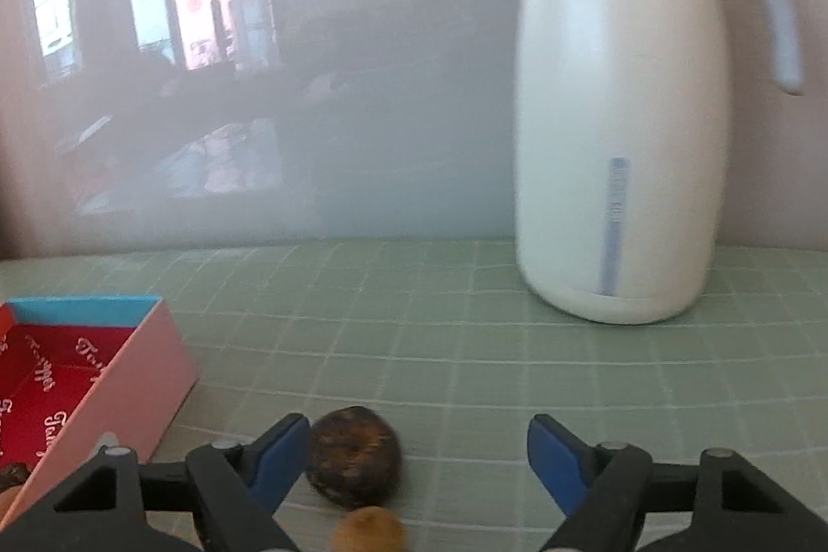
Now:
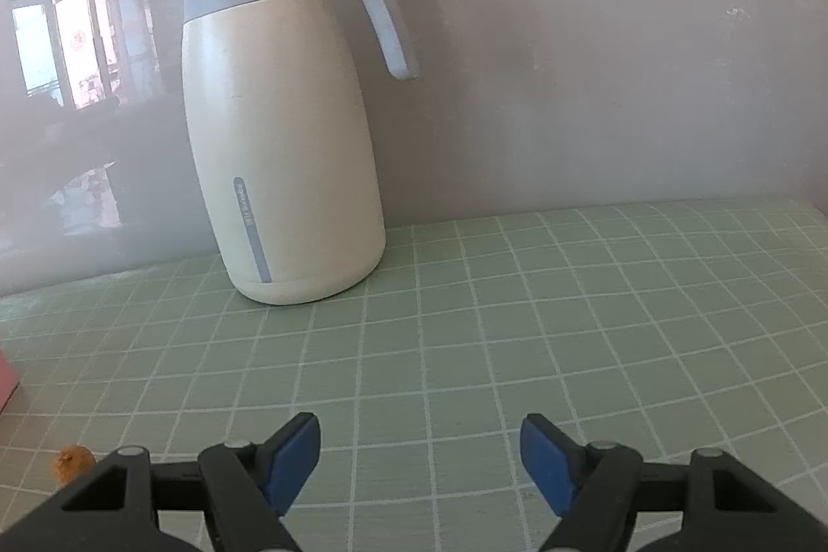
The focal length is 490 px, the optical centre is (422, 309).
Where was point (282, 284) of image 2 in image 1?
[625, 300]
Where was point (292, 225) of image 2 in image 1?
[661, 232]
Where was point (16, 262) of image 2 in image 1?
[166, 213]
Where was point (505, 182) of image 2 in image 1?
[787, 213]
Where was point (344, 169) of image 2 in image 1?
[716, 176]
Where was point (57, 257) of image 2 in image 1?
[229, 214]
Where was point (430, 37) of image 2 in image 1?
[749, 43]
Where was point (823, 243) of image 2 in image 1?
out of view
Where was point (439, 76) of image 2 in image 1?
[752, 88]
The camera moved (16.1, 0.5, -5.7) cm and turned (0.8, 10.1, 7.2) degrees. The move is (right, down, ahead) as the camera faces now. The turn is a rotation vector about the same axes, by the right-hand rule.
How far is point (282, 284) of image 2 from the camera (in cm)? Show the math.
Match in image 1: (625, 300)
Lens distortion: too large to triangulate
Depth ≈ 32.9 cm
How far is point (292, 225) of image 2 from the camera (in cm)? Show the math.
Match in image 1: (661, 232)
Lens distortion: too large to triangulate
Depth ≈ 30.8 cm
